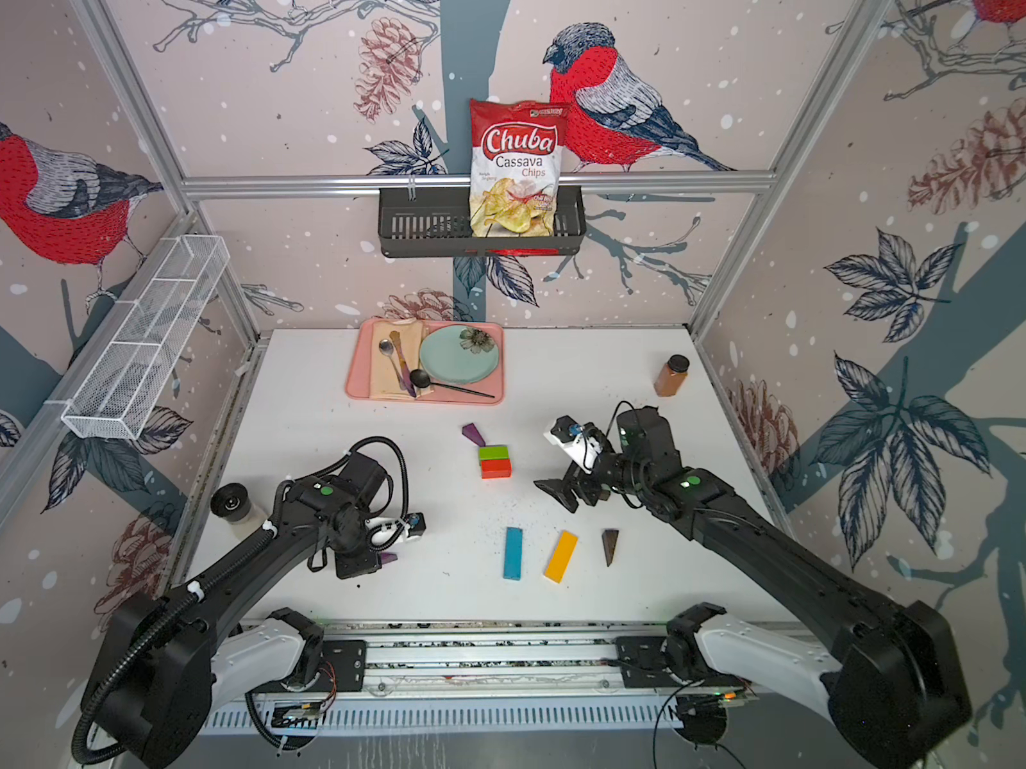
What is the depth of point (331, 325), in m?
1.257
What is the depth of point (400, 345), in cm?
119.4
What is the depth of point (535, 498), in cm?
93.5
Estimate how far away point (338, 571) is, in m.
0.715
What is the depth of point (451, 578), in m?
0.837
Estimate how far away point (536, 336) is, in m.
1.251
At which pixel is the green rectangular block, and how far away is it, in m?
(485, 452), 0.983 m
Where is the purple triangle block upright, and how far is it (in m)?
(470, 430), 1.006 m
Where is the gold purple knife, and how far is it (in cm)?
(394, 334), 121.6 cm
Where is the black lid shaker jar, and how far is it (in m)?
(236, 504), 0.810 m
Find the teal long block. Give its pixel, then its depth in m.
(513, 536), 0.877 m
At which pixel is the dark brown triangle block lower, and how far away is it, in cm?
(610, 536), 85.9 cm
